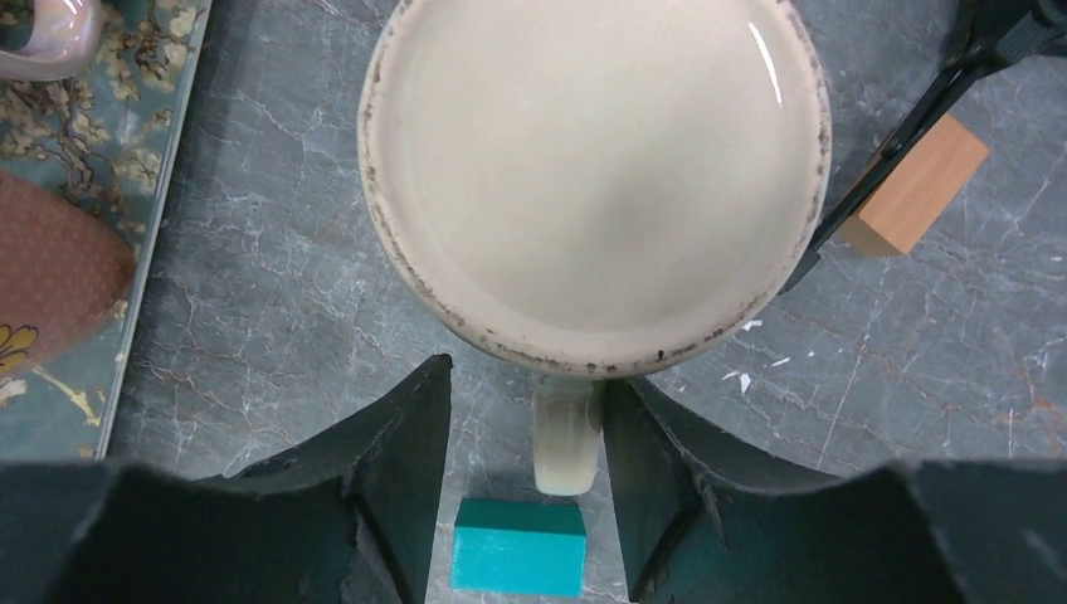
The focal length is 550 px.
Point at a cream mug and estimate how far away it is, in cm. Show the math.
Location: (594, 135)
Edge pixels: (385, 247), (804, 247)
Size in pixels = 804 - 385 = 419 px
True size ≈ 6.8 cm
Depth = focal length · true size / size in pixels = 550 · 6.8 / 419 = 8.9 cm
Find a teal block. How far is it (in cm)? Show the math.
Location: (520, 540)
Edge pixels: (454, 543), (584, 552)
Size in pixels = √((584 - 454)² + (552 - 543)²) = 130 px
True size ≈ 4.8 cm
Depth = focal length · true size / size in pixels = 550 · 4.8 / 130 = 20.3 cm
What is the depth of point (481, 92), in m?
0.086
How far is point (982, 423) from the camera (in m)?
0.230
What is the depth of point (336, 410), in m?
0.222
